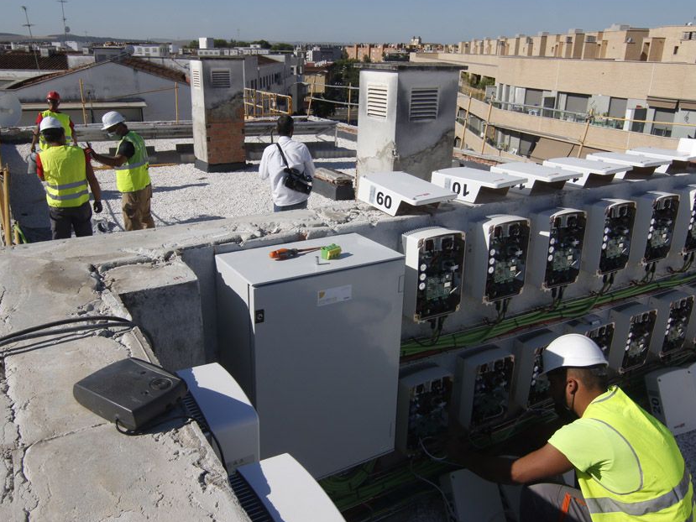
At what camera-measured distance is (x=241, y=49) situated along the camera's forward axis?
55042mm

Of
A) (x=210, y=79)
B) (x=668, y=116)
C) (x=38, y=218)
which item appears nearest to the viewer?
(x=38, y=218)

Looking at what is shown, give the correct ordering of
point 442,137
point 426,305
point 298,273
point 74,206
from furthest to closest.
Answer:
point 442,137, point 74,206, point 426,305, point 298,273

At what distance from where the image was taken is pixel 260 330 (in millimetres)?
3215

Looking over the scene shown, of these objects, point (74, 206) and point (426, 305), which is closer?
point (426, 305)

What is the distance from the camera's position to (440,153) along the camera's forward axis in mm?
6589

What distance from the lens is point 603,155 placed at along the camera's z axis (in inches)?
233

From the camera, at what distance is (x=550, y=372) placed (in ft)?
10.3

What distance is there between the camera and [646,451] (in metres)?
2.72

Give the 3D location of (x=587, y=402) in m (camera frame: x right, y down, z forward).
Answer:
(1.23, 0.73, 3.02)

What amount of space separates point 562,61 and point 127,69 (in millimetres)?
24517

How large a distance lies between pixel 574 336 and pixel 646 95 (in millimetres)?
30990

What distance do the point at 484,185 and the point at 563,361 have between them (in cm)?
176

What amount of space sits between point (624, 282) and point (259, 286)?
433cm

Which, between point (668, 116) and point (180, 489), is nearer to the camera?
point (180, 489)

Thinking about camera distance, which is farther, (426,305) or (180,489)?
(426,305)

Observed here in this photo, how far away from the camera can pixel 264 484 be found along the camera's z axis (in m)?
1.99

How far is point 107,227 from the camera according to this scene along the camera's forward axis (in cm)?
766

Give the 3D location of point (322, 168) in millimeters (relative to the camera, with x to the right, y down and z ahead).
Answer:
(-499, -1831, 11419)

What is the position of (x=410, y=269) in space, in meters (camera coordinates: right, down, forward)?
(0.44, 0.06, 4.12)

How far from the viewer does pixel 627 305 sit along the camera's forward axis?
595 centimetres

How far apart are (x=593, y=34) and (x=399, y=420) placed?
5103 cm

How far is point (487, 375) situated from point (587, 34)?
49994 mm
